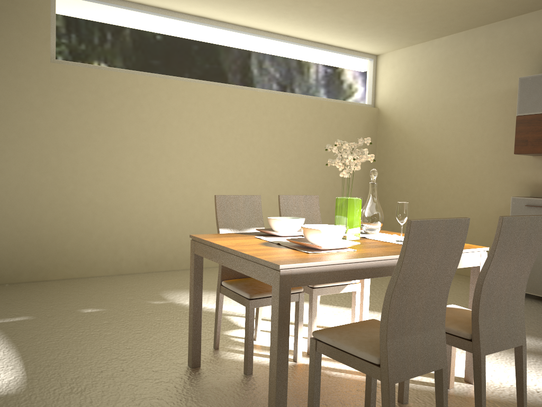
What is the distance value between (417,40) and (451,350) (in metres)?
4.74

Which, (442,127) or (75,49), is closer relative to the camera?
(75,49)

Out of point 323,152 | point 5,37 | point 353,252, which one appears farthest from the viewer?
point 323,152

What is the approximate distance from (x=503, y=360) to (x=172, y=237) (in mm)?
3642

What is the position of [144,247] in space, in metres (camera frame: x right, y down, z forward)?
(-1.43, 0.50, 5.31)

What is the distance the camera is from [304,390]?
8.37 feet

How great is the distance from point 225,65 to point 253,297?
3839 mm

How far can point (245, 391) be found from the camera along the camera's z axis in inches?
98.7

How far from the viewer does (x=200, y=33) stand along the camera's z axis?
5.60 meters

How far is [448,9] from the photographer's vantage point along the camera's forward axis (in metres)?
5.04

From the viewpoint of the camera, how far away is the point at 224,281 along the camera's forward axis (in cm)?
300

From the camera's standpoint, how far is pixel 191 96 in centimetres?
547

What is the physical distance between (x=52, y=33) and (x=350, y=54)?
13.0ft

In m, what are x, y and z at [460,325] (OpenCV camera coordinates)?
(0.90, 0.58, 2.23)

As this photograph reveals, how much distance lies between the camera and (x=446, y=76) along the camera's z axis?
19.6 feet

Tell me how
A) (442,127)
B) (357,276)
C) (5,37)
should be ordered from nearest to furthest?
(357,276) → (5,37) → (442,127)

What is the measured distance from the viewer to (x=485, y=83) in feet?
18.1

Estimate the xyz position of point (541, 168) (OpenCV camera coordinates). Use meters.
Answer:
(2.86, -0.37, 4.96)

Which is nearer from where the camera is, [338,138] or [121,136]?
[121,136]

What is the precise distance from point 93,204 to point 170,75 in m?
1.71

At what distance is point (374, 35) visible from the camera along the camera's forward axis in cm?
604

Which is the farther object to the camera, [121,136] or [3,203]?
[121,136]

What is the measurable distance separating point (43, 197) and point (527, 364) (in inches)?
175
